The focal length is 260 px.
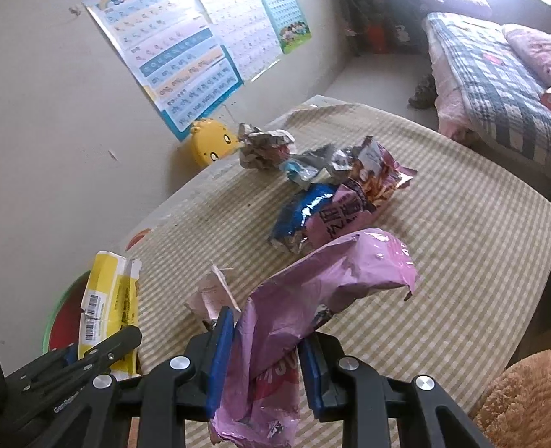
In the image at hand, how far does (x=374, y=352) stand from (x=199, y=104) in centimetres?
85.6

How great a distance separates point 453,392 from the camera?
14.7 cm

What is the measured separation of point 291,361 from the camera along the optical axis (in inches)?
3.63

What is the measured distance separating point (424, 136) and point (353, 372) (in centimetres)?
39.7

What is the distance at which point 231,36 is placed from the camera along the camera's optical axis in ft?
2.66

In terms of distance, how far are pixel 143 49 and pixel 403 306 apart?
84.5 centimetres

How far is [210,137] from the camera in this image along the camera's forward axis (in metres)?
0.77

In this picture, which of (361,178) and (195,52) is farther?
(195,52)

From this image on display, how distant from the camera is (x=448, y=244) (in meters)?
0.24

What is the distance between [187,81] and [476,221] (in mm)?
843

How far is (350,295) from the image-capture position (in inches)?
3.46

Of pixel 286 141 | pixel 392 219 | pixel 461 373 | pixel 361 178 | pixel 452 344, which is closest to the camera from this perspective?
pixel 461 373

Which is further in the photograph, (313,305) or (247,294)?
(247,294)

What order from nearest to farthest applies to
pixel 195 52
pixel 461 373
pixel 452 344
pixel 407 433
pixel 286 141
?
pixel 407 433 → pixel 461 373 → pixel 452 344 → pixel 286 141 → pixel 195 52

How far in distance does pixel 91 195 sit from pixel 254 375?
663 millimetres

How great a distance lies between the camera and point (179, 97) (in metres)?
0.71

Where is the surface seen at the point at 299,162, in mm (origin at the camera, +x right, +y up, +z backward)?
(29, 77, -315)

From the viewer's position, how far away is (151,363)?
0.26m

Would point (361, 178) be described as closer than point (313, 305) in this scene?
No

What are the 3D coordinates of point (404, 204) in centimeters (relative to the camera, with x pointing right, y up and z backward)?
(15.7, 2.7, -28.6)

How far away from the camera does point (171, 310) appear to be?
301 mm

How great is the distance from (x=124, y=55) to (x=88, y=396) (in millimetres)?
786

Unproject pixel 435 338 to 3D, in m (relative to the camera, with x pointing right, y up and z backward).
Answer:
(0.149, -0.100, -0.186)
